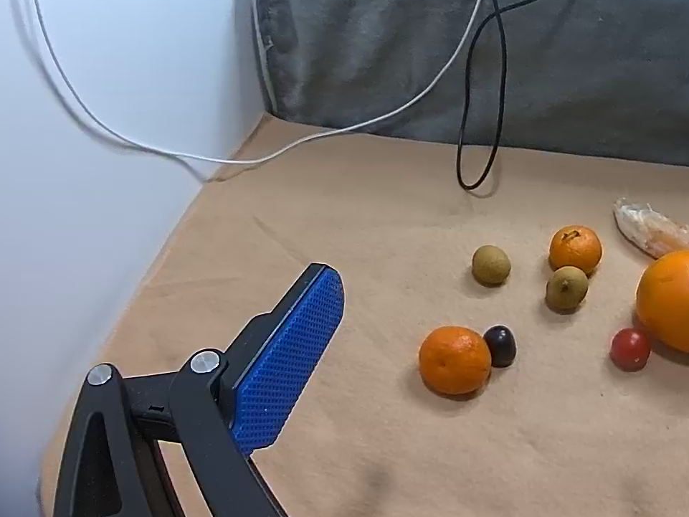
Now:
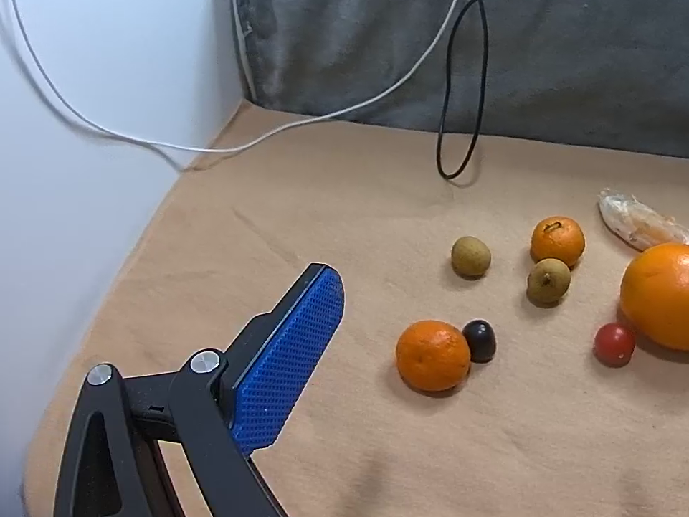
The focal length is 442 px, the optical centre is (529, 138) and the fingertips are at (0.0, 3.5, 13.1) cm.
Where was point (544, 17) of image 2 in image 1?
[559, 31]
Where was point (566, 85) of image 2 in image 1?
[580, 97]
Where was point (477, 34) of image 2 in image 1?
[495, 48]
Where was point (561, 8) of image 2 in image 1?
[575, 22]
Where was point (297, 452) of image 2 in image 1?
[314, 450]
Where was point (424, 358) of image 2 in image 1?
[446, 362]
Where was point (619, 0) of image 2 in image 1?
[632, 13]
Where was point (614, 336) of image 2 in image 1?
[630, 341]
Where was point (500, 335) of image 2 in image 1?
[519, 340]
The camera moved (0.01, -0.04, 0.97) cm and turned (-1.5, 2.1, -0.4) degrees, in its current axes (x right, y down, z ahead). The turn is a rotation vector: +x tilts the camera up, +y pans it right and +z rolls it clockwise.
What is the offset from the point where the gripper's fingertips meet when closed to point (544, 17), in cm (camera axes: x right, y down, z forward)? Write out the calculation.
Match in image 1: (559, 31)
Lens distortion: small
Corrected for the turn = (559, 31) rotated by (1.5, -2.1, 0.4) degrees = (544, 19)
Disparity in y = 19 − 17 = 2 px, too small to triangulate
Estimated depth ≈ 35.2 cm
Right of the camera ≈ 1.2 cm
Down from the camera ≈ -9.9 cm
From the fingertips = (right, down, depth) − fingertips = (1.2, -9.9, 35.2) − (0.0, 3.5, 13.1) = (1.2, -13.4, 22.1) cm
Is that point where the fingertips would close? no
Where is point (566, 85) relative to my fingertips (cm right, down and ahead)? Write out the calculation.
Match in image 1: (580, 97)
Lens distortion: small
Corrected for the turn = (580, 97) rotated by (1.5, -2.1, 0.4) degrees = (564, 86)
Disparity in x = 564 − 566 = -2 px, too small to triangulate
Estimated depth ≈ 38.6 cm
Right of the camera = (x − centre x) × depth ÷ focal length = (566 − 529) × 38.6 ÷ 442 = 3.2 cm
Down from the camera = (y − centre y) × depth ÷ focal length = (85 − 138) × 38.6 ÷ 442 = -4.6 cm
From the fingertips = (right, down, depth) − fingertips = (3.2, -4.6, 38.6) − (0.0, 3.5, 13.1) = (3.2, -8.1, 25.5) cm
Is that point where the fingertips would close? no
